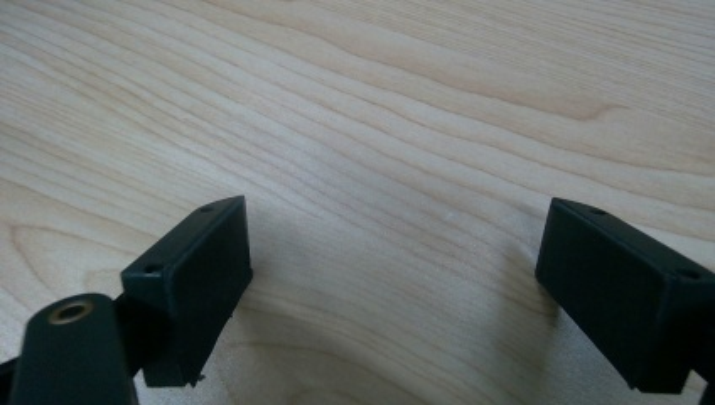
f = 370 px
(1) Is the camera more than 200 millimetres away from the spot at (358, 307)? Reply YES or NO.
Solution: NO.
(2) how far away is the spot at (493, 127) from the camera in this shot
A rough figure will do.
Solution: Approx. 13 centimetres.
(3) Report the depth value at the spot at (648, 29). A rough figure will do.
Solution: Approx. 15 centimetres.
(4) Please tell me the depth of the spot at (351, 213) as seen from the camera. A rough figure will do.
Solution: Approx. 11 centimetres.
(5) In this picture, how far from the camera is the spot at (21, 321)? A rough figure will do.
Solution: Approx. 10 centimetres.
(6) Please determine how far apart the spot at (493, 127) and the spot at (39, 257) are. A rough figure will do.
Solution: Approx. 15 centimetres.
